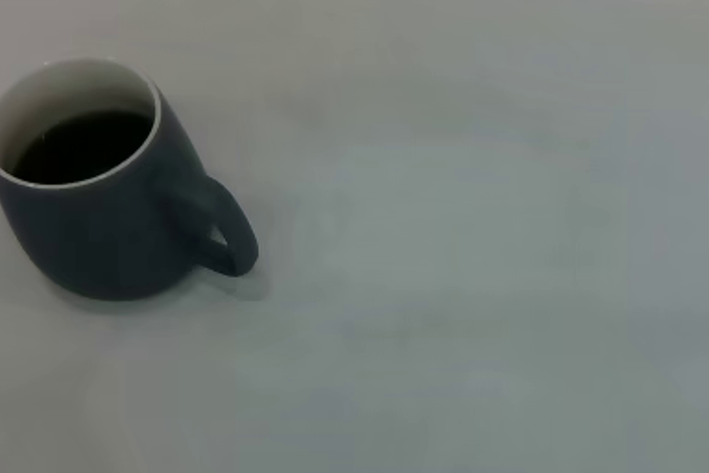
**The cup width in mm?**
92mm

